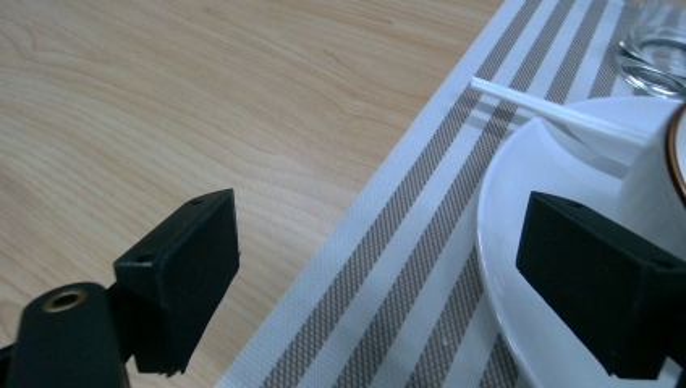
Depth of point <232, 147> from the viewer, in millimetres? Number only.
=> 201
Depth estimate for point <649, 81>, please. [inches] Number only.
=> 8.5
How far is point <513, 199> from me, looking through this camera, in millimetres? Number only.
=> 162
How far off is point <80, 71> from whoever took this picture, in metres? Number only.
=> 0.244
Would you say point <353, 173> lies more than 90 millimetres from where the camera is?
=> yes
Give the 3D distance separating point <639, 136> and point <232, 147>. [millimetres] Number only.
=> 207
